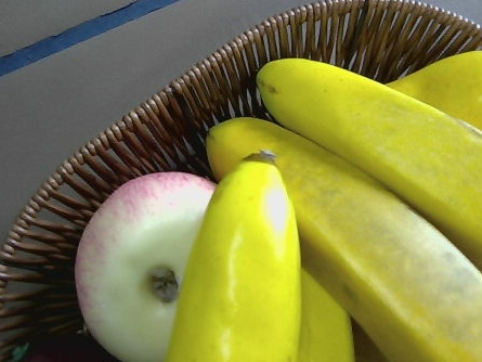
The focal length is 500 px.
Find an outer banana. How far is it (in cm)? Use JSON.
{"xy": [437, 319], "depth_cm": 16.1}
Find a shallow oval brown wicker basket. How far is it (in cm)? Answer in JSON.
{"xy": [381, 38], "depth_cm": 26.0}
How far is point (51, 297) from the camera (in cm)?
23.7
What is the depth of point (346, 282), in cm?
17.7
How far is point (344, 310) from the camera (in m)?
0.18
